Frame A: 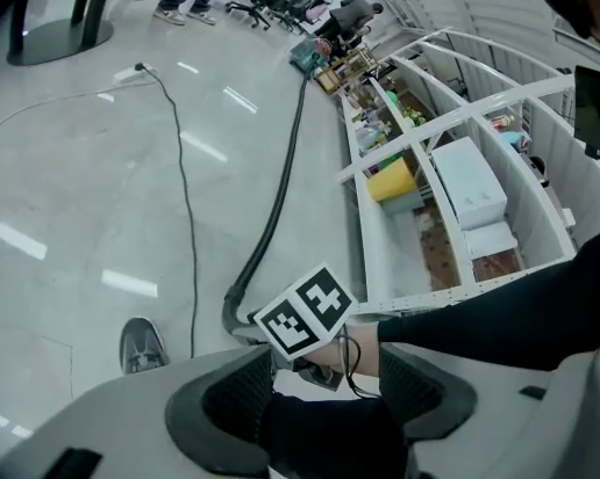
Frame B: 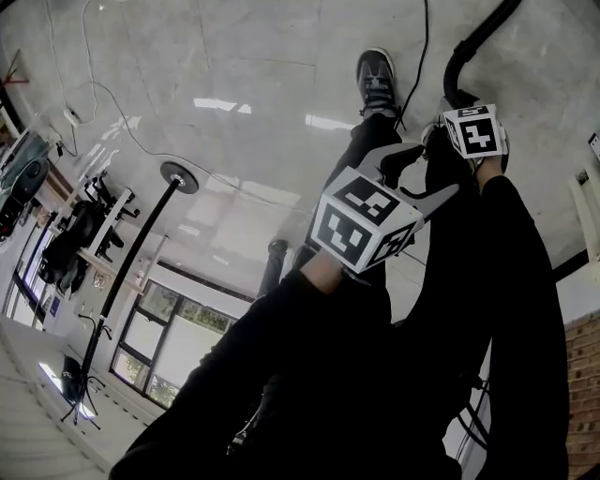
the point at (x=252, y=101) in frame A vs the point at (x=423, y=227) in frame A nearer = The point at (x=252, y=101) in frame A
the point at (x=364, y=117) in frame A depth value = 1.621 meters
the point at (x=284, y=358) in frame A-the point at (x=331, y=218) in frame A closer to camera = The point at (x=284, y=358) in frame A
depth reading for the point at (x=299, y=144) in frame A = 1.111 meters
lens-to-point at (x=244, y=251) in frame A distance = 0.604 meters
